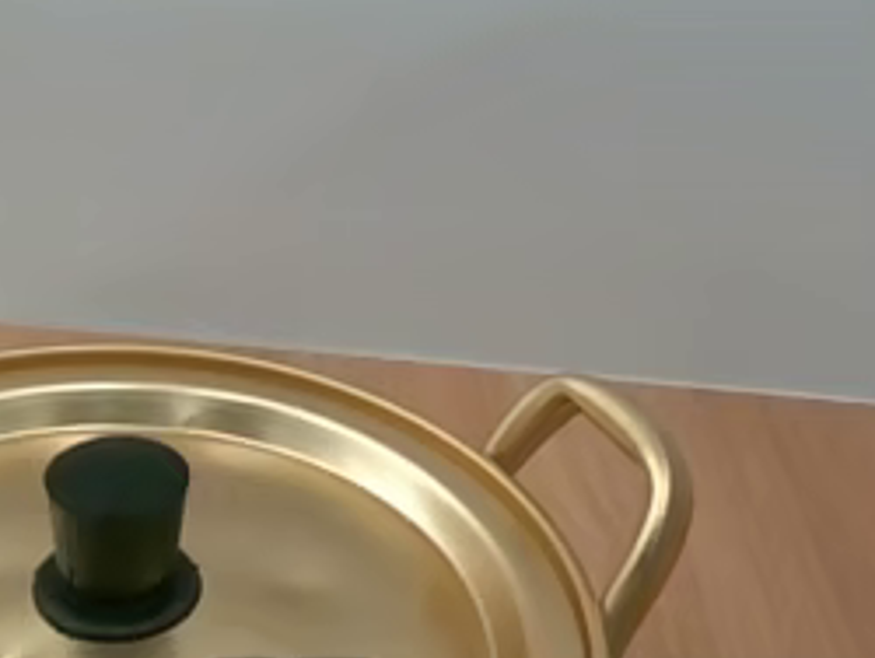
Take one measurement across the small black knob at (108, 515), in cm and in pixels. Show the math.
True size ≈ 3.2 cm
Edges: (99, 437), (123, 642)
Size in the image = √((123 - 99)² + (642 - 437)²) = 206 px
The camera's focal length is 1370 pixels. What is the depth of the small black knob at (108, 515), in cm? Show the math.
Depth = focal length · true size / size in the image = 1370 · 3.2 / 206 = 21.3 cm
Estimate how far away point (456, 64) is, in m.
0.39
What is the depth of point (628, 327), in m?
0.44
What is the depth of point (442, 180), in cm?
41.4
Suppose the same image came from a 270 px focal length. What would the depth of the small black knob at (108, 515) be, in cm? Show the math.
Depth = focal length · true size / size in the image = 270 · 3.2 / 206 = 4.2 cm
